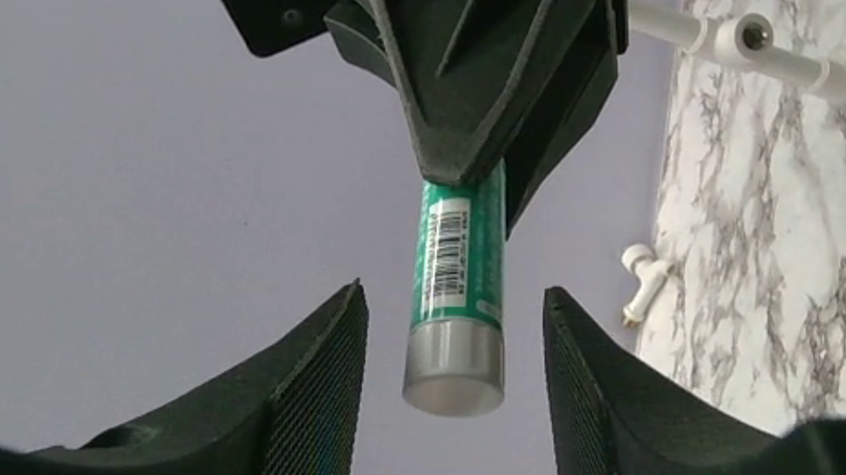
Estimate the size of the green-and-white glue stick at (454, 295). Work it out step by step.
True span ≈ 4.8 cm
Endpoints: (453, 415), (456, 189)
Apparent span = sqrt((456 - 453)^2 + (415 - 189)^2) = 226 px
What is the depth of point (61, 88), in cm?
73.4
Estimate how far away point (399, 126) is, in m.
0.853
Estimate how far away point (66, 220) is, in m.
0.714
